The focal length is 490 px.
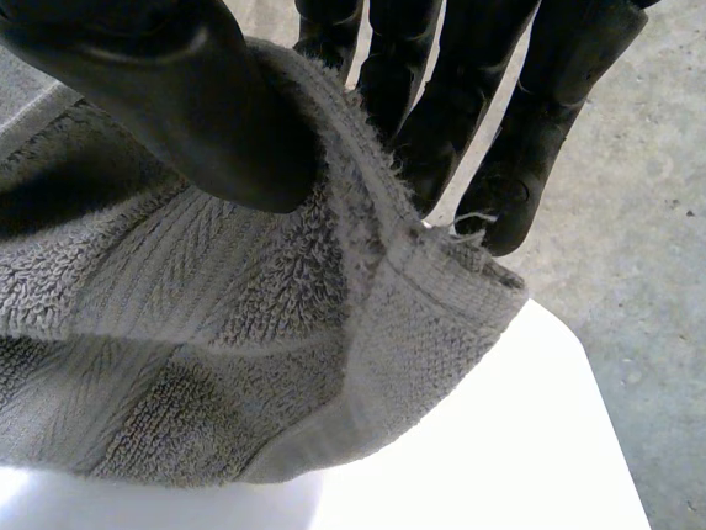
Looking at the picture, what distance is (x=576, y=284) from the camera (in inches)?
26.73

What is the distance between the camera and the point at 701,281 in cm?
63.6

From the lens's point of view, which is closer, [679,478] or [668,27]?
[668,27]

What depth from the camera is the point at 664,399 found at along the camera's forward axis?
2.290 ft

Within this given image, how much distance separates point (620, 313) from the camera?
67.6cm

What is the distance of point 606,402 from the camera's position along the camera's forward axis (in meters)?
0.721

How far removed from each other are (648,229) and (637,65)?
20.4 centimetres

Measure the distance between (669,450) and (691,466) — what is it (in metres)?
0.038

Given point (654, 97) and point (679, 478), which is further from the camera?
point (679, 478)

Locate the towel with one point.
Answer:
(196, 334)

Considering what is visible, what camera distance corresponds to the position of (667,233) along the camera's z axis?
2.064 ft

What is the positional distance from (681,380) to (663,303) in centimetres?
11.8

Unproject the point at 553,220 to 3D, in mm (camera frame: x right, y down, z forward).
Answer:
(270, -61, 659)

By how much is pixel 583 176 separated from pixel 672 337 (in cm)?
25.3

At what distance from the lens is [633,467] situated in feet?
2.439

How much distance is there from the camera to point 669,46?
1.852 ft

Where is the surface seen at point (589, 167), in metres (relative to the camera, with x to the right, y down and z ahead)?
(0.304, -0.126, 0.627)
